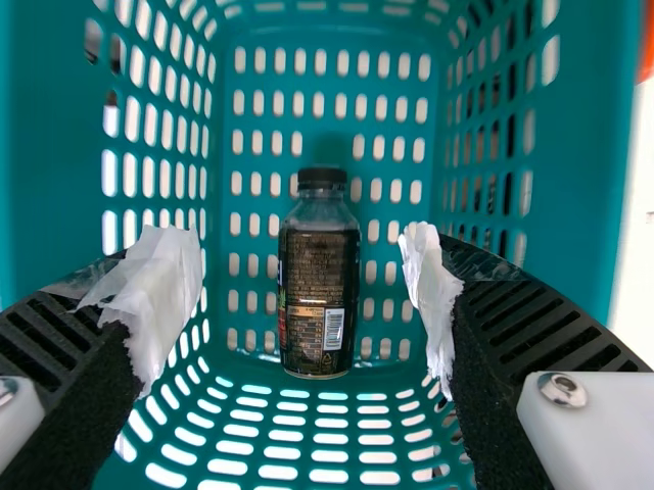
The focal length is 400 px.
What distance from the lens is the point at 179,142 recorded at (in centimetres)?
29.8

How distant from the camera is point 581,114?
0.553ft

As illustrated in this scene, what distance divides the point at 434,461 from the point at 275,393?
0.463 ft

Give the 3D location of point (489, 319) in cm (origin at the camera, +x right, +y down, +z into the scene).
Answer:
(3.6, 1.8, 8.8)

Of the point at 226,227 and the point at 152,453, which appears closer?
the point at 152,453

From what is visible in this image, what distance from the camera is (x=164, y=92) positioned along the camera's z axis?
27.5 cm

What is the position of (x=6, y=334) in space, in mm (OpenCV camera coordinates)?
(-67, 20, 83)

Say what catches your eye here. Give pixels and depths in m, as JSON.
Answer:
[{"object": "bottle", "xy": [319, 295], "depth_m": 0.300}]

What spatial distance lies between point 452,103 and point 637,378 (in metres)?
0.28

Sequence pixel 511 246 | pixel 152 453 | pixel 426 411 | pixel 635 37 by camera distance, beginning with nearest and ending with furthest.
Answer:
pixel 635 37 < pixel 511 246 < pixel 152 453 < pixel 426 411

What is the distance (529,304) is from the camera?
91 mm

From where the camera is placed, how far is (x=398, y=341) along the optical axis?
0.37 m

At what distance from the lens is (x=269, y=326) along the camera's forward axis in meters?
0.37

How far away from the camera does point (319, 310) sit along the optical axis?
0.987ft

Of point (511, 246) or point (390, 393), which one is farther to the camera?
point (390, 393)

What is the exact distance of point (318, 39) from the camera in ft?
1.10

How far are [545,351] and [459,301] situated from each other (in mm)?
21

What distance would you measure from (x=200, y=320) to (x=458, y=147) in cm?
25.6
